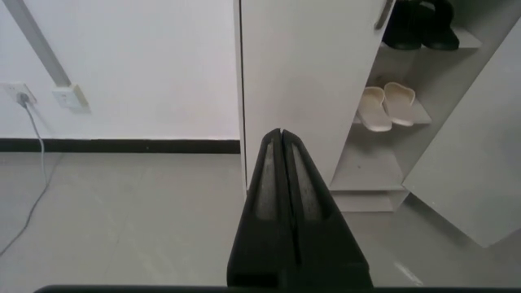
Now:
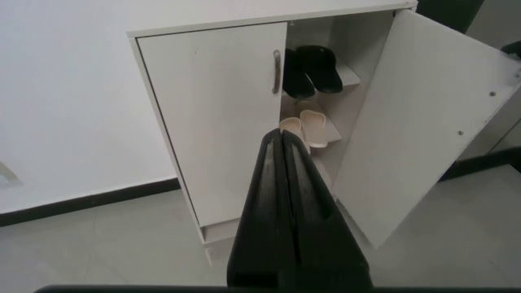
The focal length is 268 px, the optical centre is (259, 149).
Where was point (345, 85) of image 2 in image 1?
[461, 46]
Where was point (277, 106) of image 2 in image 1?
[374, 48]
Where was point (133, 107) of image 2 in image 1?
[207, 49]
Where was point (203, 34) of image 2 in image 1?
out of view
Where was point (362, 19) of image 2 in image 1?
out of view
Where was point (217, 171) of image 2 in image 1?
[285, 122]
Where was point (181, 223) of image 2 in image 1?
[227, 186]
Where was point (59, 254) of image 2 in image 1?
[108, 188]
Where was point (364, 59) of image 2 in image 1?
[495, 14]
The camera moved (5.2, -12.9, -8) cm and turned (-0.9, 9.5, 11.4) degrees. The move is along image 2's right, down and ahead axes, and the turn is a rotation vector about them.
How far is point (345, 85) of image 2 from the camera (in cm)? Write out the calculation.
In image 1: (461, 46)
Lens distortion: small
With the camera's turn undone = (461, 46) rotated by (0.9, -9.5, -11.4) degrees = (378, 21)
Shift in y = 21 - 85 = -64 px
Pixels from centre = 21 - 149 = -128 px
Depth = (focal length * move down - pixels from centre * move ahead) / shift = (268 * (-12.9) - (-128) * (-8)) / (-64) = (-3457.2 - 1024) / (-64) = -4481.2 / (-64) = 70.0 cm
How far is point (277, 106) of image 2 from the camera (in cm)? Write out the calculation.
In image 1: (374, 48)
Lens distortion: small
With the camera's turn undone = (374, 48) rotated by (0.9, -9.5, -11.4) degrees = (304, 33)
Shift in y = 33 - 106 = -73 px
Pixels from centre = 33 - 149 = -116 px
Depth = (focal length * move down - pixels from centre * move ahead) / shift = (268 * (-12.9) - (-116) * (-8)) / (-73) = (-3457.2 - 928) / (-73) = -4385.2 / (-73) = 60.1 cm
